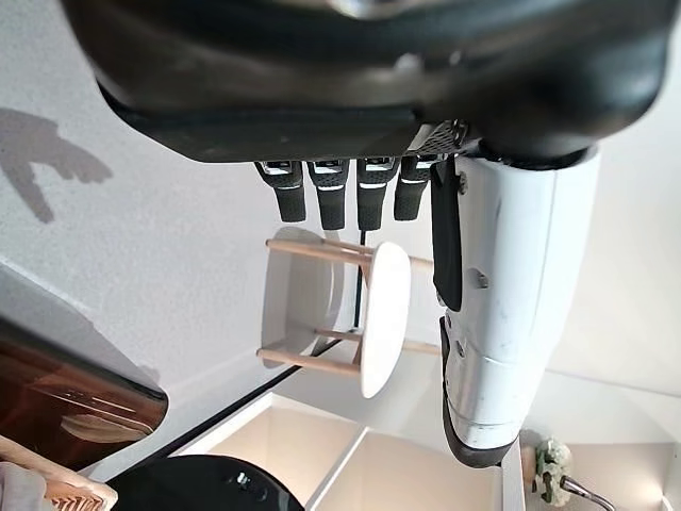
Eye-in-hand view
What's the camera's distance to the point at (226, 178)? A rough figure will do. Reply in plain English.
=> The estimated depth of the point at (226, 178) from the camera is 82 cm.
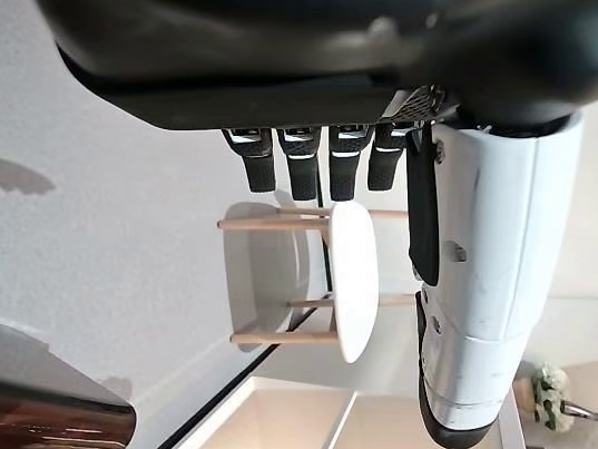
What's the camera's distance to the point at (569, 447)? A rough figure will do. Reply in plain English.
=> The estimated depth of the point at (569, 447) from the camera is 93 cm.
